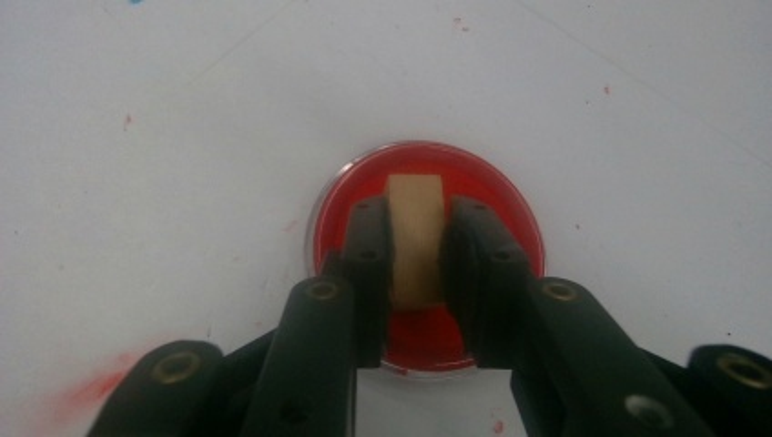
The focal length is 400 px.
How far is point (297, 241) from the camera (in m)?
0.14
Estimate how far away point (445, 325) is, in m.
0.11
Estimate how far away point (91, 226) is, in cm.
13.0
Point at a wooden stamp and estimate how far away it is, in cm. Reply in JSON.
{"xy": [416, 233], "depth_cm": 10.0}
